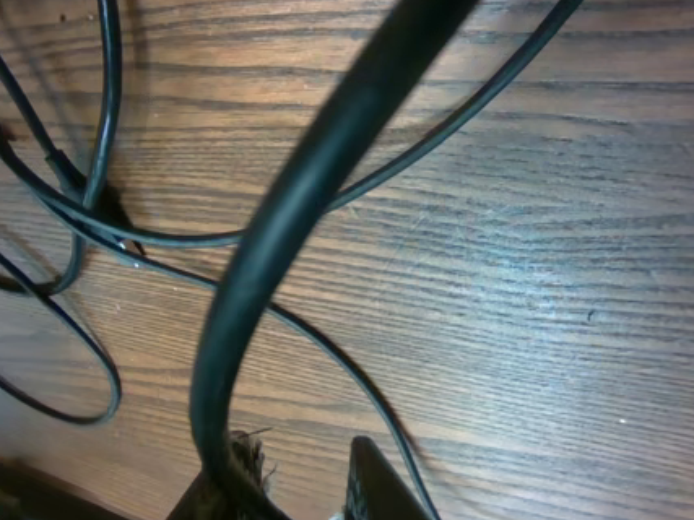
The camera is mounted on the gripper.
(1) Find the real distance, not the image one, between the spot at pixel <49, 387> and the spot at pixel <43, 304>.
A: 7.1 inches
B: 3.4 inches
C: 15.1 inches
Solution: B
(2) Please tell me the depth of the spot at pixel <49, 387> as seen from the camera.
A: 6.7 inches
B: 22.5 inches
C: 12.2 inches
Solution: C
(3) Depth estimate for the spot at pixel <415, 212>, please.
A: 50.0 inches
B: 11.6 inches
C: 24.1 inches
D: 5.6 inches
Solution: D
